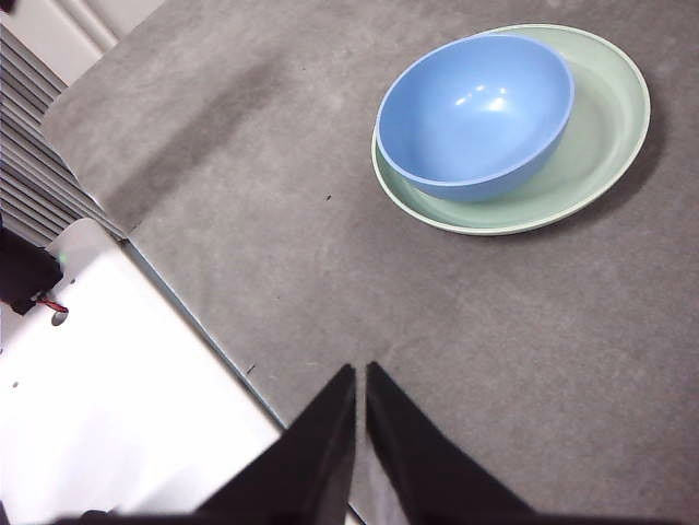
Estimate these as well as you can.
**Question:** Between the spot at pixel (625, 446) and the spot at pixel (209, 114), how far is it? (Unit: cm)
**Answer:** 48.5 cm

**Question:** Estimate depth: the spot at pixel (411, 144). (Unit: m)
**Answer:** 0.391 m

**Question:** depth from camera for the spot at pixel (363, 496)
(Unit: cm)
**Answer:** 30.2 cm

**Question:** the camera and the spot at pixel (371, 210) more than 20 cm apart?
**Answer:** Yes

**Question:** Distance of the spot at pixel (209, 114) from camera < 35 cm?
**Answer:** No

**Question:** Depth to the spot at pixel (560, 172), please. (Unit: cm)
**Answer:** 35.5 cm

